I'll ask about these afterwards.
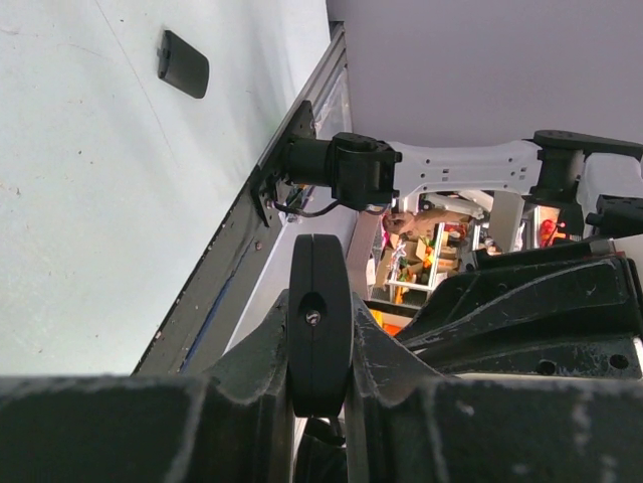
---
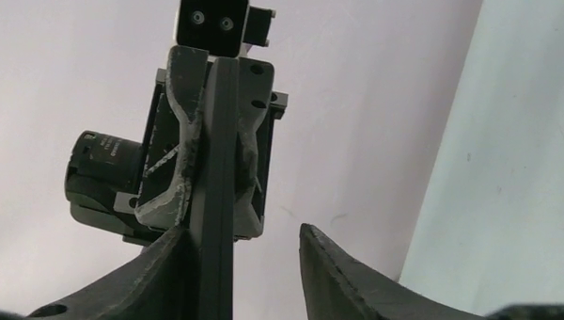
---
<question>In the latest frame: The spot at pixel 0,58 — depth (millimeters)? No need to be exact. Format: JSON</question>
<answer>{"result_mm": 646}</answer>
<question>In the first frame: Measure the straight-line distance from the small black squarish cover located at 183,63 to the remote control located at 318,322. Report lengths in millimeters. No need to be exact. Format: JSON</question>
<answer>{"result_mm": 337}</answer>
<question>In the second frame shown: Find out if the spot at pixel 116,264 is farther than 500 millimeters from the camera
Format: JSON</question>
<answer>{"result": true}</answer>
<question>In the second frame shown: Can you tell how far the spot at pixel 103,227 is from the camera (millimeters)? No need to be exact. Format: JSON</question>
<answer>{"result_mm": 298}</answer>
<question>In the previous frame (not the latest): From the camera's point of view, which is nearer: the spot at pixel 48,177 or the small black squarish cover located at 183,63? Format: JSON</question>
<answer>{"result": "spot at pixel 48,177"}</answer>
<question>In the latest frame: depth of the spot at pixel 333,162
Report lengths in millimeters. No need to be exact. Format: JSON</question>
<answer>{"result_mm": 753}</answer>
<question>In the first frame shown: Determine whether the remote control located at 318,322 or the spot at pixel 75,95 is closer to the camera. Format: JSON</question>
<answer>{"result": "remote control located at 318,322"}</answer>
